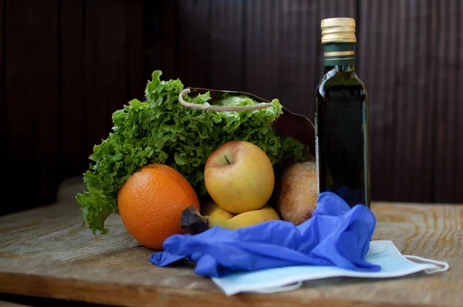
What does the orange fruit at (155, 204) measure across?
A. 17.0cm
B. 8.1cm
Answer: B
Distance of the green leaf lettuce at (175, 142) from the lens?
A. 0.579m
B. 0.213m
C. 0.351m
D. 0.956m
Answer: D
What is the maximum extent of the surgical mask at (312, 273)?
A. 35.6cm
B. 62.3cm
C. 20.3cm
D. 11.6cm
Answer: C
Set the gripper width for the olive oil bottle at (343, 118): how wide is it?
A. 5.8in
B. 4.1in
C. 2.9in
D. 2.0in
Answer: D
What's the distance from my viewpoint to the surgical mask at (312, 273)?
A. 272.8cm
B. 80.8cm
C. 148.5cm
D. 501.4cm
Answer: B
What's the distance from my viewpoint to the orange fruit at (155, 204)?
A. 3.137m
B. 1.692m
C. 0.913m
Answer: C
